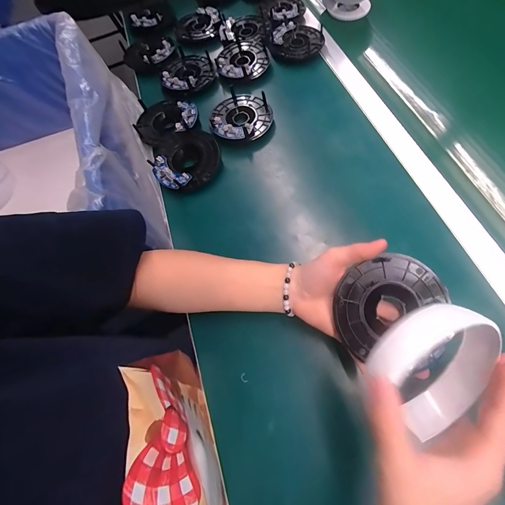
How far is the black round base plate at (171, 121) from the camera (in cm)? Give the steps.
Opposite edges: (138, 134), (195, 105)
Physical span ≈ 10.6 cm
Span in pixels = √((195 − 138)² + (134 − 105)²) = 64 px
Focal length ≈ 280 px
Depth = focal length × physical span / span in pixels = 280 × 10.6 / 64 = 46.4 cm
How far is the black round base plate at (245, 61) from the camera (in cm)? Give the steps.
Opposite edges: (214, 61), (270, 61)
Physical span ≈ 10.5 cm
Span in pixels = 270 − 214 = 56 px
Depth = focal length × physical span / span in pixels = 280 × 10.5 / 56 = 52.5 cm
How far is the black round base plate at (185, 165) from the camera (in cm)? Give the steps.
Opposite edges: (149, 161), (222, 161)
Physical span ≈ 11.3 cm
Span in pixels = 222 − 149 = 73 px
Depth = focal length × physical span / span in pixels = 280 × 11.3 / 73 = 43.3 cm
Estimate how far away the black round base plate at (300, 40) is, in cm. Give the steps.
Opposite edges: (269, 42), (324, 42)
Physical span ≈ 10.7 cm
Span in pixels = 324 − 269 = 55 px
Depth = focal length × physical span / span in pixels = 280 × 10.7 / 55 = 54.5 cm
